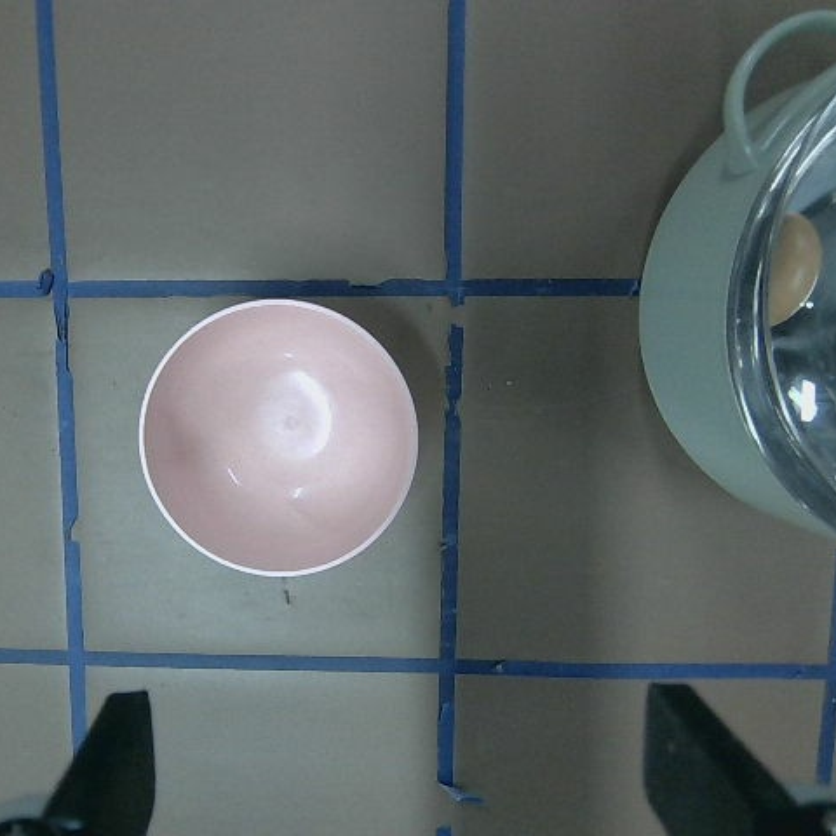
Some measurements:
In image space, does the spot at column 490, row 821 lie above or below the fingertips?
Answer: below
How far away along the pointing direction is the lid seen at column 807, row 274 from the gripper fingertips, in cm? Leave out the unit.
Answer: 24.7
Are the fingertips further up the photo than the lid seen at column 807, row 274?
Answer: no
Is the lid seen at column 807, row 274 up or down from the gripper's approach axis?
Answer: up
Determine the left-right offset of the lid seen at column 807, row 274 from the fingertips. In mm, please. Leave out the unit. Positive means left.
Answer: -222
